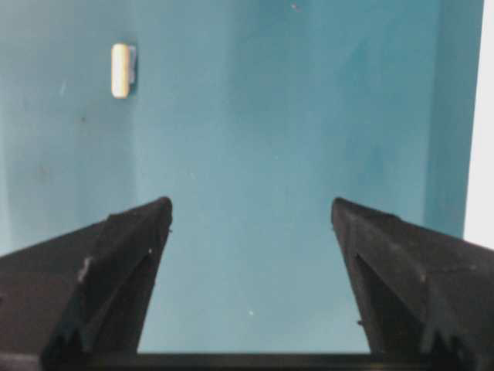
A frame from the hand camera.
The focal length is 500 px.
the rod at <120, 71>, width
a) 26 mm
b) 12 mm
b
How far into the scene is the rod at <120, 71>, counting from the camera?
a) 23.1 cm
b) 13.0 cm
a
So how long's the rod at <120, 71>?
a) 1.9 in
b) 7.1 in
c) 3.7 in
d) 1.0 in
d
